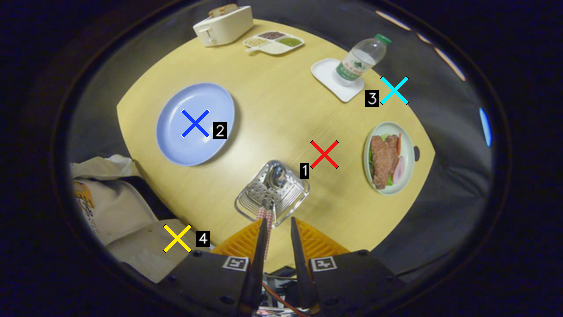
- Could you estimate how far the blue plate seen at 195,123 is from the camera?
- Approx. 276 mm
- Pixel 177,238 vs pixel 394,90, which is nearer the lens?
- Pixel 177,238
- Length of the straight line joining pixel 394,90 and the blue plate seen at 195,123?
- Approx. 607 mm
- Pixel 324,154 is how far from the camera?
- Approx. 308 mm
